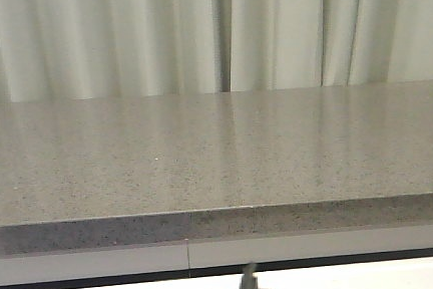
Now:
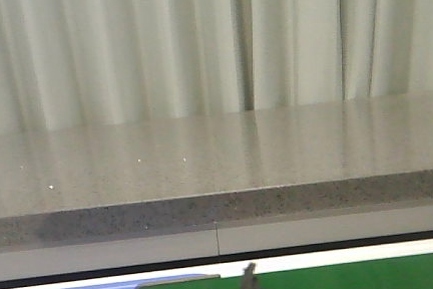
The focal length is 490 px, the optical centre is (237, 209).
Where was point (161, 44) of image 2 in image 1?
[135, 17]
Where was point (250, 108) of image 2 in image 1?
[226, 89]
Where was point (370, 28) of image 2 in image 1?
[354, 13]
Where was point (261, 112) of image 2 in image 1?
[237, 96]
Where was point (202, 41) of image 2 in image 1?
[179, 17]
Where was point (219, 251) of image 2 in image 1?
[189, 265]
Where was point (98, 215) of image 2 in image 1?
[65, 229]
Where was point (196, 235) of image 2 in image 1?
[167, 250]
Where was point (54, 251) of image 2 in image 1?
[19, 262]
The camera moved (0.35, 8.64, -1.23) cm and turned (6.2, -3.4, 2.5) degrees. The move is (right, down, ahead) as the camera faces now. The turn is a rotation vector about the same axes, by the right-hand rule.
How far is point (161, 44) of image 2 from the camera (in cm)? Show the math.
Match in image 1: (135, 17)
Lens distortion: small
Without the rotation = (135, 17) rotated by (-6.2, 3.4, -2.5) degrees = (161, 81)
Parallax in y = 81 - 44 = 37 px
Pixels from centre = 81 - 209 = -128 px
Depth = (focal length · move down - pixels from centre · move ahead) / parallax = (490 · 8.64 - (-128) · (-1.23)) / 37 = (4233.6 - 157.44) / 37 = 4076.16 / 37 = 110.2 cm
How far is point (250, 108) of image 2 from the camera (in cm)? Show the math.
Match in image 1: (226, 89)
Lens distortion: small
Without the rotation = (226, 89) rotated by (-6.2, 3.4, -2.5) degrees = (251, 144)
Parallax in y = 144 - 108 = 36 px
Pixels from centre = 144 - 209 = -65 px
Depth = (focal length · move down - pixels from centre · move ahead) / parallax = (490 · 8.64 - (-65) · (-1.23)) / 36 = (4233.6 - 79.95) / 36 = 4153.65 / 36 = 115.4 cm
